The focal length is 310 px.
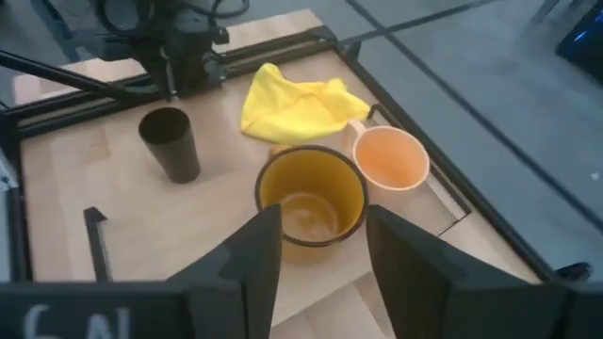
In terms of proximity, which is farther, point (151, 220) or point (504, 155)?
point (504, 155)

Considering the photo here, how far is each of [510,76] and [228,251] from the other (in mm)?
2984

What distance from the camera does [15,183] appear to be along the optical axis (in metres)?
0.53

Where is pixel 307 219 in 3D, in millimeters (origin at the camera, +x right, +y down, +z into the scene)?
(9, 63, 387)

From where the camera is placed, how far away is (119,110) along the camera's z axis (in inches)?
25.65

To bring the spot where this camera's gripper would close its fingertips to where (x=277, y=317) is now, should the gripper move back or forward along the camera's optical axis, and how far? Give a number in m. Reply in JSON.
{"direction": "forward", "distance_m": 0.217}

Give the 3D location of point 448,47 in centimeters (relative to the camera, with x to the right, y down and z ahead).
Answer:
(125.0, -103.1, 255.6)

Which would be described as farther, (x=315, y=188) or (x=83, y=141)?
(x=83, y=141)

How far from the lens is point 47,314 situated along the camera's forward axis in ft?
0.11

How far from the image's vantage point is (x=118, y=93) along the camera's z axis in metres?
0.62

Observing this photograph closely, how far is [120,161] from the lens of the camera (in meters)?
0.59

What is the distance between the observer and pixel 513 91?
2.31 meters

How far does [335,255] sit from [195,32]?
317 mm

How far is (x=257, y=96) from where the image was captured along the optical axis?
26.93 inches

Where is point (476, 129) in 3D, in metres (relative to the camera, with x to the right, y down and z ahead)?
(1.193, -0.275, 2.062)

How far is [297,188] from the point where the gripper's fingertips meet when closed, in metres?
0.28

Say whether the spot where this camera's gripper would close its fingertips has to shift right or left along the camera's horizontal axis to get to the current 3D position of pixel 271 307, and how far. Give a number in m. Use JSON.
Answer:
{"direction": "left", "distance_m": 0.019}

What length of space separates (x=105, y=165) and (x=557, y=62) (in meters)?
3.35

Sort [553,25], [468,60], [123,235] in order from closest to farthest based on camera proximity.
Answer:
1. [123,235]
2. [468,60]
3. [553,25]

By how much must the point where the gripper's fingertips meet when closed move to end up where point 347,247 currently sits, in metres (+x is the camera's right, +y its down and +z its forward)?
(0.047, 0.076, 0.266)

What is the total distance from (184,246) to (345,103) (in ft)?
1.42

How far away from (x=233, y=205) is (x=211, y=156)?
241 mm

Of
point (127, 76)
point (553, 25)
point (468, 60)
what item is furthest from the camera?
point (553, 25)

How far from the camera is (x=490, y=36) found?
270.3 cm

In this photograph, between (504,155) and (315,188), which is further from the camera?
(504,155)

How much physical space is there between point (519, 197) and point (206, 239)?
78.58 inches

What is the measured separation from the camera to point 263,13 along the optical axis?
2.62 metres
